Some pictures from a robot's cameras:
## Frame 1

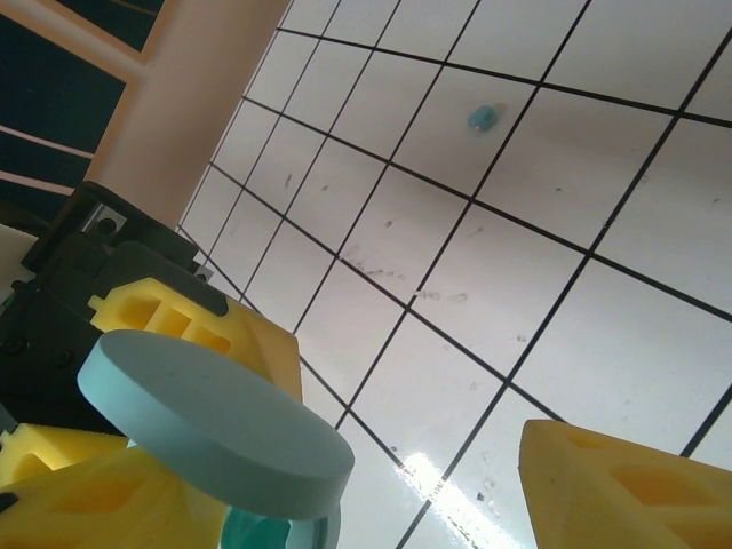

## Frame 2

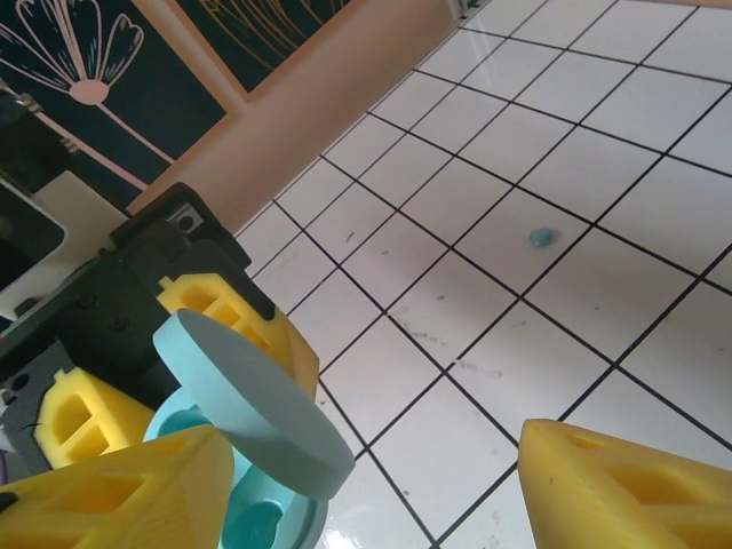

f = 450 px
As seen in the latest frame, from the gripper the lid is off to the left.
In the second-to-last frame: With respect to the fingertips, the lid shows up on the left side of the frame.
